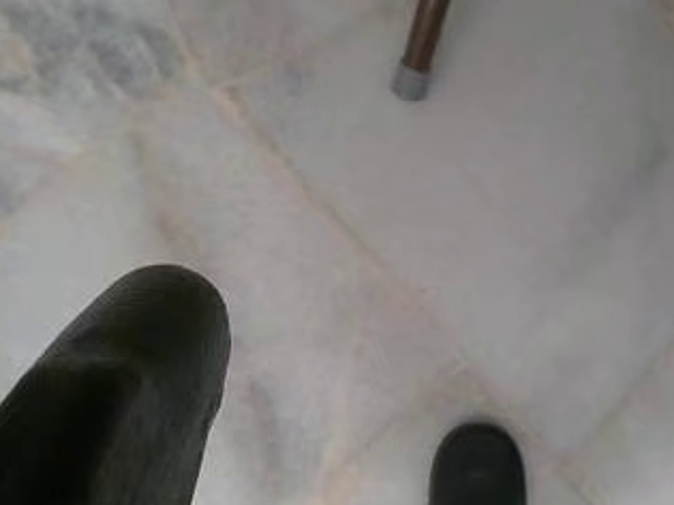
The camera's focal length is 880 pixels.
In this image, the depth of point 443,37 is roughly 25.3 inches.
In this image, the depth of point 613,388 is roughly 24.2 inches.
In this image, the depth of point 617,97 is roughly 24.7 inches.
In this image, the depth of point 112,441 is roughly 2.9 inches.
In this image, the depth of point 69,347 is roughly 3.4 inches.
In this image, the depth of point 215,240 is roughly 25.7 inches.
